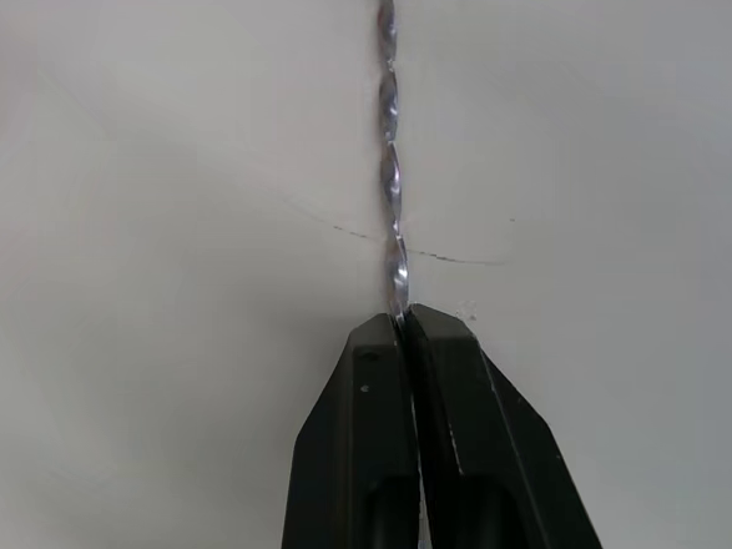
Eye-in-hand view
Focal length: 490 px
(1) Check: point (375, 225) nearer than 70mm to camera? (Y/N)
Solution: N
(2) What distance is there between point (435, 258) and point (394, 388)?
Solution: 4.8cm
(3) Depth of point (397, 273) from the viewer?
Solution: 10.9cm
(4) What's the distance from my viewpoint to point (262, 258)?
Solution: 11.3cm
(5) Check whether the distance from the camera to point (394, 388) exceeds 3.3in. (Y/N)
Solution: N
